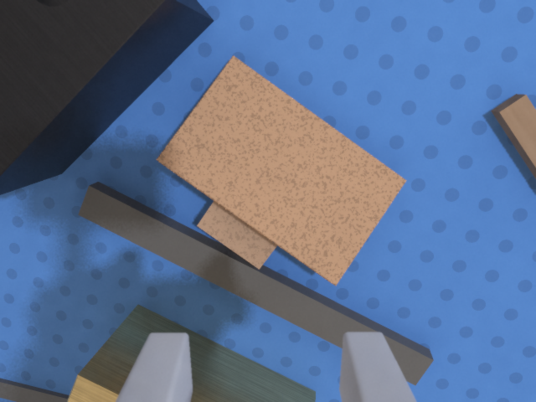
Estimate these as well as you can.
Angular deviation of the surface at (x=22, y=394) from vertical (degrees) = 90
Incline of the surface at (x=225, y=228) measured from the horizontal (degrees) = 0
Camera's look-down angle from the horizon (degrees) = 73
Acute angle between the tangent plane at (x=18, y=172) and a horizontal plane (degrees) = 90
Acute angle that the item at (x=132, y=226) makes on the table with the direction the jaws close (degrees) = 26
